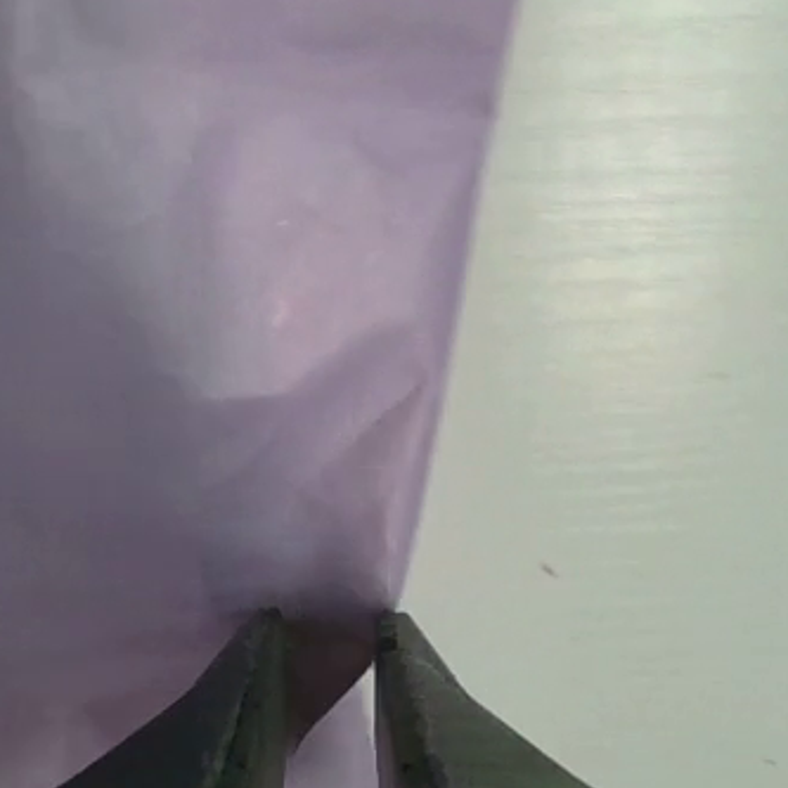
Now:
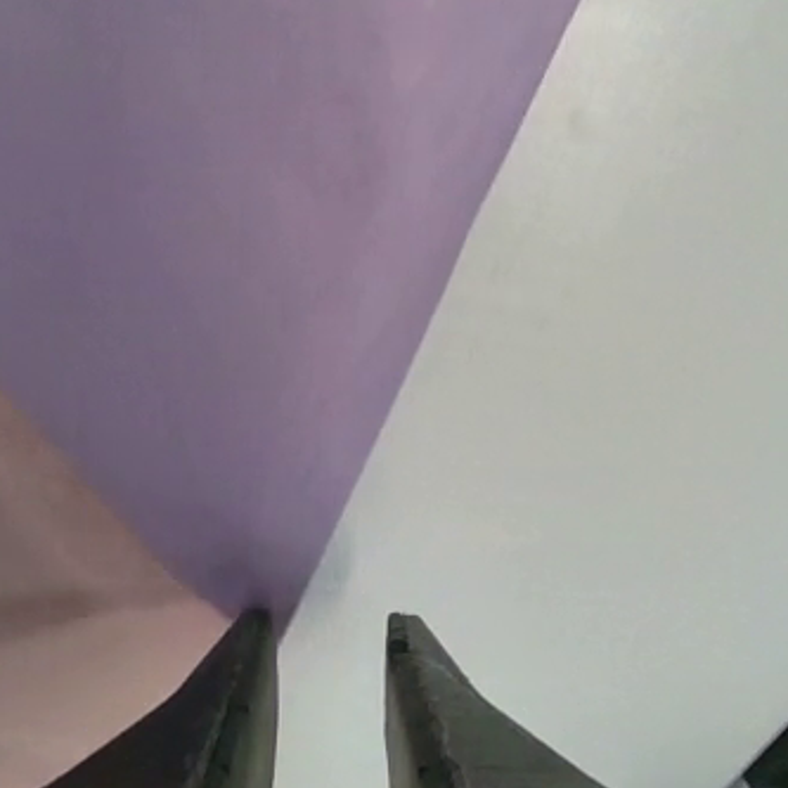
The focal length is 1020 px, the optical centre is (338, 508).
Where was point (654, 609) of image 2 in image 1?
out of view
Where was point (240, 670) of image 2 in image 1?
on the gripper
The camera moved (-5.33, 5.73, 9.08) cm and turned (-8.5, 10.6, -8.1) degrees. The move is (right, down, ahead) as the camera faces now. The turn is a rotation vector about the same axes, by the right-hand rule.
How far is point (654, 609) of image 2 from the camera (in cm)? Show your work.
Match in image 1: out of view, so can't triangulate
Depth by eye ~ 18.2 cm
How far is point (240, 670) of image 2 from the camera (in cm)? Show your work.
Match in image 1: it moves with the camera, so can't triangulate
Depth by eye ~ 11.6 cm
